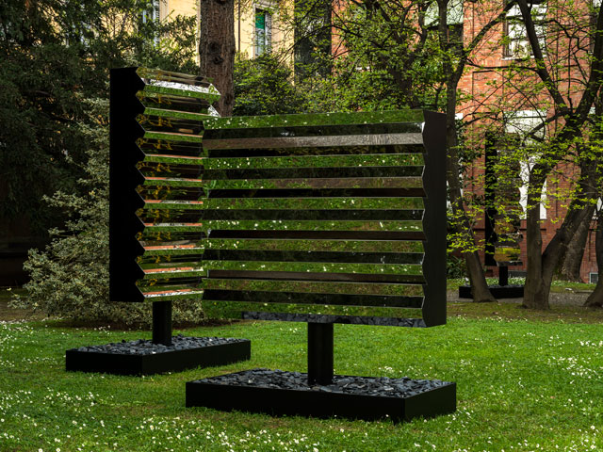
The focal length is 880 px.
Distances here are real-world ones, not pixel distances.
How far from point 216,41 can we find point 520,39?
24.1 ft

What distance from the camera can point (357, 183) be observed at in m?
7.50

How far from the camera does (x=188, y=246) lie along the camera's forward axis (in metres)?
10.6

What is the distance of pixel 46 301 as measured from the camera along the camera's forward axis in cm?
1501

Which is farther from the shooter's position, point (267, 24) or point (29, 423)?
point (267, 24)

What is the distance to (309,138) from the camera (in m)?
7.71

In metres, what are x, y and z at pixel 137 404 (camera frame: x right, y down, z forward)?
(-1.52, 1.65, 8.13)

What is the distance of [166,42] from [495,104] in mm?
11593

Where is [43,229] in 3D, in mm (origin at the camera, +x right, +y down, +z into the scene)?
(-6330, 81, 21562)

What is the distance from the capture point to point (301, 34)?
20672mm

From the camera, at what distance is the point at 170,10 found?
32.9 m

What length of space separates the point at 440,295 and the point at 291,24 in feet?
45.4

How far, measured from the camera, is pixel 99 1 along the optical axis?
79.9 ft

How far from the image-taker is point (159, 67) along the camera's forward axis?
23578 millimetres

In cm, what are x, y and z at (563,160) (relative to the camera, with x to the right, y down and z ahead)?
(525, -131, 1758)

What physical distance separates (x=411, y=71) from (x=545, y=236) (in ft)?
47.4

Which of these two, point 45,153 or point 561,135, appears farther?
point 45,153

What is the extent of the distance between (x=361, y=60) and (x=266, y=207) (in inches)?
512

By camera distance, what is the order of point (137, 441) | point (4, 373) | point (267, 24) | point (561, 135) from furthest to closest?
1. point (267, 24)
2. point (561, 135)
3. point (4, 373)
4. point (137, 441)

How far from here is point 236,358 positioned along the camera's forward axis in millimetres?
10906

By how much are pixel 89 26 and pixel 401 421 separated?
2271cm

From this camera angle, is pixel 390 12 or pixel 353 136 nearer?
pixel 353 136

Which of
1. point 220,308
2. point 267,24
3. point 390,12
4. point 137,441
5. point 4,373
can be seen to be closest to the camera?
point 137,441
